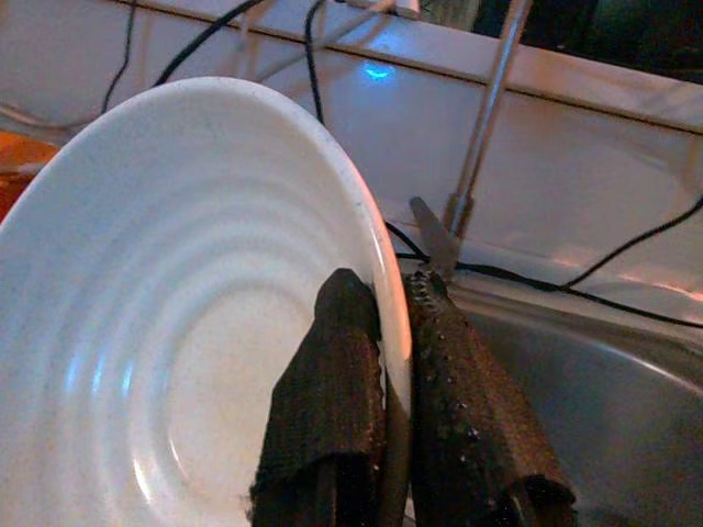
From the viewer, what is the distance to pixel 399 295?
73 millimetres

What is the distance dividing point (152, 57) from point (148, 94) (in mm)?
383

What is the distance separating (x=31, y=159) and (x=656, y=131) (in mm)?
584

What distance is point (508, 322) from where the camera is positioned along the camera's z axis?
40.9cm

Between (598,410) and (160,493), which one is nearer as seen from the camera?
(160,493)

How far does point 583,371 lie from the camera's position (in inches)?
15.70

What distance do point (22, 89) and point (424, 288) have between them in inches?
22.58

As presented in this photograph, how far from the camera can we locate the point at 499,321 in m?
0.409

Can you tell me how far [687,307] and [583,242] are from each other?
0.454 ft

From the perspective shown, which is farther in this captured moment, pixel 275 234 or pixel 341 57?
pixel 341 57

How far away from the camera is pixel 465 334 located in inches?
2.78

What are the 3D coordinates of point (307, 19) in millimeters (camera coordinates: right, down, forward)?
(-40, -222, 406)

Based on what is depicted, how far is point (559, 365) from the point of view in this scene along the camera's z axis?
40.5 cm

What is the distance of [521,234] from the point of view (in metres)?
0.478

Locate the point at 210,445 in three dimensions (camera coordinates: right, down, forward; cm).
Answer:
(-4.3, 5.8, 13.4)

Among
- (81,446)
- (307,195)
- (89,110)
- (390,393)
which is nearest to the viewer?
(390,393)

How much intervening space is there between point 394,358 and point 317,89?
0.410 metres

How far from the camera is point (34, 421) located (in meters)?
0.144

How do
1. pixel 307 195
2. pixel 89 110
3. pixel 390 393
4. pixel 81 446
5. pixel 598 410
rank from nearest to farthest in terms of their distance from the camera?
pixel 390 393, pixel 307 195, pixel 81 446, pixel 598 410, pixel 89 110

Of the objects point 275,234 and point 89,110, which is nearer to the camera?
point 275,234

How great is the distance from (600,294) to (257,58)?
0.444 metres

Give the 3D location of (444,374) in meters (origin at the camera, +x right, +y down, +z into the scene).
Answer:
(0.014, 0.017, 0.064)

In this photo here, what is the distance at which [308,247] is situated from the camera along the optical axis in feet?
0.414
